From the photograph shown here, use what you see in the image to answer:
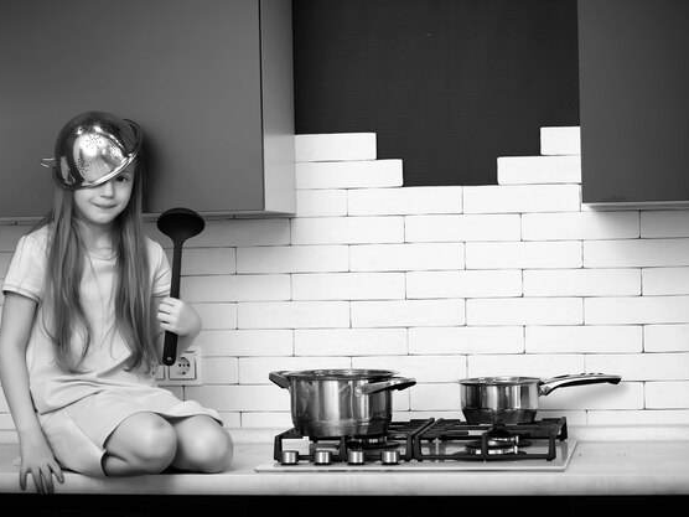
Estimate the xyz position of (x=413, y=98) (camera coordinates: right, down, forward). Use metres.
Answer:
(0.18, -0.42, 3.24)

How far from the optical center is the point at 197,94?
2887 mm

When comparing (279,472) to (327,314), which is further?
(327,314)

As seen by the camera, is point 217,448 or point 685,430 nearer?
point 217,448

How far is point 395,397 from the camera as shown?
10.7ft

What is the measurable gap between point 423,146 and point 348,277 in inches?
15.6

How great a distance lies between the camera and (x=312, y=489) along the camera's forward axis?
2.58 meters

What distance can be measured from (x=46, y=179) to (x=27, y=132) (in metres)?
0.12

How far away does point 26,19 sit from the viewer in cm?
291

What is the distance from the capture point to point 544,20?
3183 millimetres

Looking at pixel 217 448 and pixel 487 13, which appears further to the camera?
pixel 487 13

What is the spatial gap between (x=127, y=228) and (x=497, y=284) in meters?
0.97

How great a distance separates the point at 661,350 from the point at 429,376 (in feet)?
1.98

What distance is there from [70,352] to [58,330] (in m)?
0.06

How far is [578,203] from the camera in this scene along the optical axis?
125 inches

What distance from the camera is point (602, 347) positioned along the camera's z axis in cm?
318

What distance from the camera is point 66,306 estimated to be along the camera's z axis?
280cm

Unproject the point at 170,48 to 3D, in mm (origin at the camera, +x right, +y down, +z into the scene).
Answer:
(-410, -493, 2892)

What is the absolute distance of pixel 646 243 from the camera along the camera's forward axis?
3161 millimetres

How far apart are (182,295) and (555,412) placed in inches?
41.1

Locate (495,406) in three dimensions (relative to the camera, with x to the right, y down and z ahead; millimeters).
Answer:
(357, 350, 2906)
